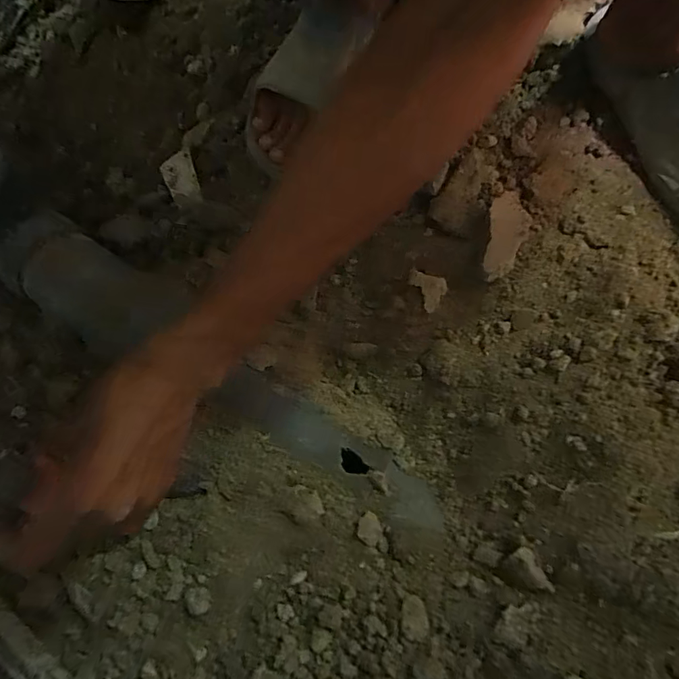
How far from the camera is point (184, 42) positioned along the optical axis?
21.04 inches

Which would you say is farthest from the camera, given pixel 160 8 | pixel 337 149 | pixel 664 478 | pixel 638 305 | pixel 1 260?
pixel 160 8

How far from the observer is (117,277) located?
0.463 meters

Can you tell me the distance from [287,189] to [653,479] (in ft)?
1.039

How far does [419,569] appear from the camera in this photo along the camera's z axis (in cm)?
32.3

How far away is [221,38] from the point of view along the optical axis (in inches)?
20.38

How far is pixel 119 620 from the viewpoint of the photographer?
30.6 centimetres

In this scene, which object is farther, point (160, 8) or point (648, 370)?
point (160, 8)

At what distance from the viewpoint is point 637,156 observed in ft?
1.407

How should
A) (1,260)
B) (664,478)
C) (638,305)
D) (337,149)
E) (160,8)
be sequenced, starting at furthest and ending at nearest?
1. (160,8)
2. (1,260)
3. (638,305)
4. (664,478)
5. (337,149)

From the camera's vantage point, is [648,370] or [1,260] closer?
[648,370]

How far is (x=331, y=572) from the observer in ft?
1.065

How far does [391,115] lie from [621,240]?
0.831 feet

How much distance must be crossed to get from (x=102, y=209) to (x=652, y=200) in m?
0.585

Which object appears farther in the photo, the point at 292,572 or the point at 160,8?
the point at 160,8

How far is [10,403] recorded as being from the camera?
0.384 meters

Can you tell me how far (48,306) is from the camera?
44.4 centimetres

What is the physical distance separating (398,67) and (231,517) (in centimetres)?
33.0

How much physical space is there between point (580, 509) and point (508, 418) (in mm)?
77

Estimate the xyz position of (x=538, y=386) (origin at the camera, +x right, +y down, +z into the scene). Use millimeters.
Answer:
(156, 37, 348)

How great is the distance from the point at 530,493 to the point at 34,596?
35.2cm

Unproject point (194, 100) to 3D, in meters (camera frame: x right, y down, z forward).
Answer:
(-0.166, -0.274, 0.508)

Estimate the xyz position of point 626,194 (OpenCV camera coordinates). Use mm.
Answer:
(266, -134, 412)
